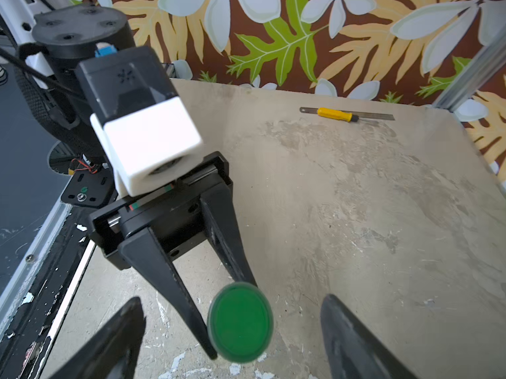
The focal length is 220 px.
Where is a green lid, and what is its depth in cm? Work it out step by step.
Location: (240, 316)
Edges: (207, 322), (273, 322)
Size in pixels = 273 - 207 = 66 px
Physical size ~ 3.2 cm
Depth = focal length * physical size / size in pixels = 220 * 3.2 / 66 = 10.7 cm
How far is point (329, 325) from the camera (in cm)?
8.8
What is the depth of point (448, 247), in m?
0.362
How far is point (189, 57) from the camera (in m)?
0.573
